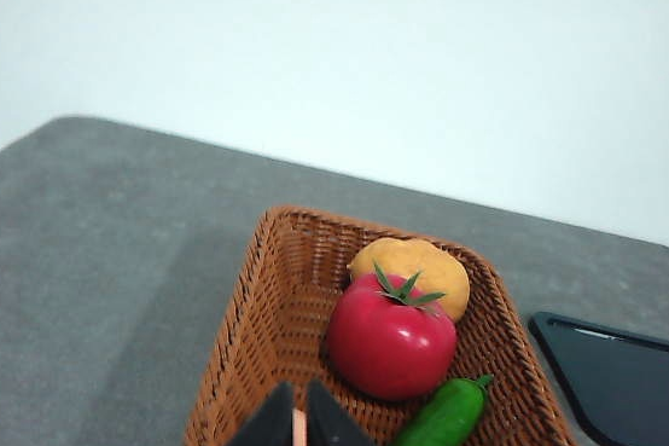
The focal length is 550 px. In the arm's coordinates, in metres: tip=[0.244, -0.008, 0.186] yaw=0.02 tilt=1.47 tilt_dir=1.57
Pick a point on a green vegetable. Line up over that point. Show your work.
Green vegetable: at (436, 429)
Spot straight below the gripper: below the picture
Gap right in the picture ≈ 0.104 m
Gap up in the picture ≈ 0.139 m
Picture right, in the arm's axes = (cos(yaw), sin(yaw)) = (cos(0.02), sin(0.02)) = (1.000, 0.020)
Picture up, in the arm's axes = (-sin(yaw), cos(yaw)) = (-0.020, 1.000)
Move = gap right × picture right + gap up × picture up = 0.104 × (1.000, 0.020) + 0.139 × (-0.020, 1.000) = (0.101, 0.141) m
Goal = tip + move = (0.244, -0.008) + (0.101, 0.141) = (0.345, 0.133) m
Length of the move = √(0.101² + 0.141²) = 0.173 m
Already lined up (within 0.02 m)? 0.173 ≥ 0.02, so no
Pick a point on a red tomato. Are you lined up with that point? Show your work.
Red tomato: at (390, 336)
Spot straight below the gripper: below the picture
Gap right in the picture ≈ 0.074 m
Gap up in the picture ≈ 0.178 m
Picture right, in the arm's axes = (cos(yaw), sin(yaw)) = (cos(0.02), sin(0.02)) = (1.000, 0.020)
Picture up, in the arm's axes = (-sin(yaw), cos(yaw)) = (-0.020, 1.000)
Move = gap right × picture right + gap up × picture up = 0.074 × (1.000, 0.020) + 0.178 × (-0.020, 1.000) = (0.070, 0.179) m
Goal = tip + move = (0.244, -0.008) + (0.070, 0.179) = (0.314, 0.171) m
Length of the move = √(0.070² + 0.179²) = 0.192 m
Lined up (within 0.02 m)? 0.192 ≥ 0.02, so no
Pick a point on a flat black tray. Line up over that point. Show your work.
Flat black tray: at (616, 380)
Spot straight below the gripper: below the picture
Gap right in the picture ≈ 0.299 m
Gap up in the picture ≈ 0.271 m
Picture right, in the arm's axes = (cos(yaw), sin(yaw)) = (cos(0.02), sin(0.02)) = (1.000, 0.020)
Picture up, in the arm's axes = (-sin(yaw), cos(yaw)) = (-0.020, 1.000)
Move = gap right × picture right + gap up × picture up = 0.299 × (1.000, 0.020) + 0.271 × (-0.020, 1.000) = (0.294, 0.277) m
Goal = tip + move = (0.244, -0.008) + (0.294, 0.277) = (0.538, 0.269) m
Length of the move = √(0.294² + 0.277²) = 0.404 m
Already lined up (within 0.02 m)? 0.404 ≥ 0.02, so no
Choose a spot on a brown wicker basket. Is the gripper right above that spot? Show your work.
Brown wicker basket: at (256, 336)
Spot straight below the gripper: below the picture
Gap right in the picture ≈ -0.004 m
Gap up in the picture ≈ 0.189 m
Picture right, in the arm's axes = (cos(yaw), sin(yaw)) = (cos(0.02), sin(0.02)) = (1.000, 0.020)
Picture up, in the arm's axes = (-sin(yaw), cos(yaw)) = (-0.020, 1.000)
Move = gap right × picture right + gap up × picture up = -0.004 × (1.000, 0.020) + 0.189 × (-0.020, 1.000) = (-0.008, 0.189) m
Goal = tip + move = (0.244, -0.008) + (-0.008, 0.189) = (0.236, 0.181) m
Length of the move = √((-0.008)² + 0.189²) = 0.189 m
Lined up (within 0.02 m)? 0.189 ≥ 0.02, so no
